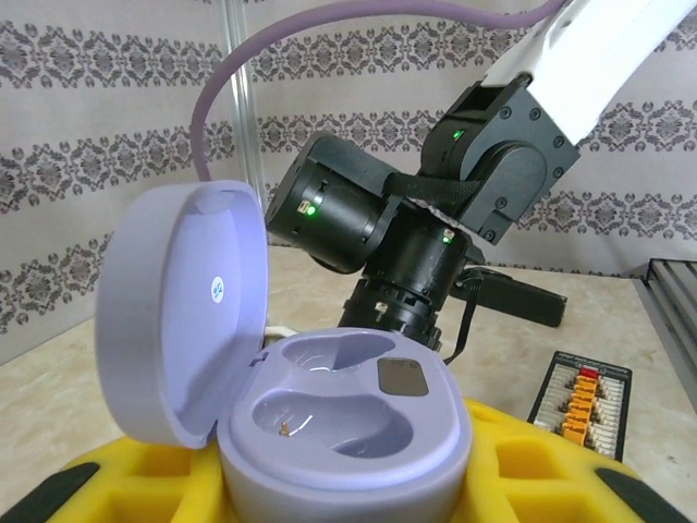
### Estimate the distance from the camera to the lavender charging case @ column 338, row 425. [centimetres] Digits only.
7.2

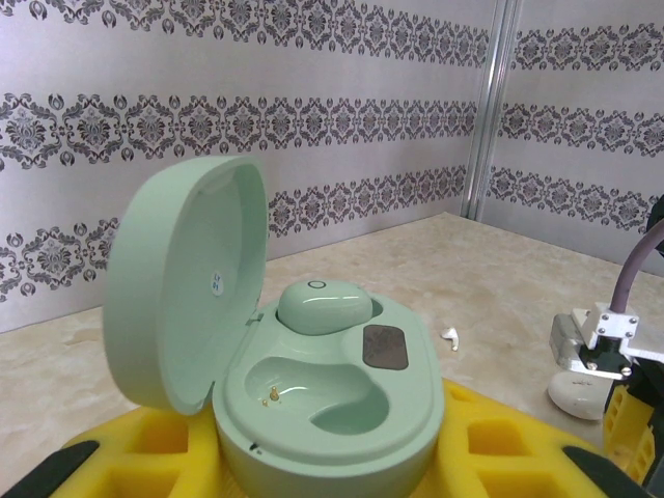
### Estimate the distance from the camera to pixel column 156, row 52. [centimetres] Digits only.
43.8

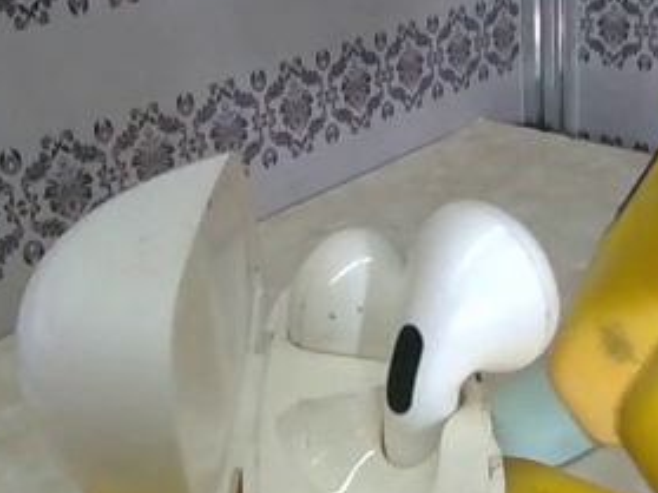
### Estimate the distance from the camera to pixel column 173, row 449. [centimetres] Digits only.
6.8

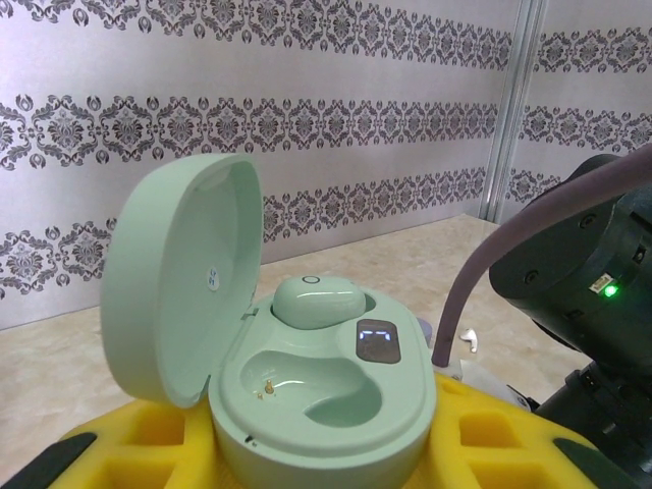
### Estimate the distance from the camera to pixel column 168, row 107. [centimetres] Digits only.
45.6

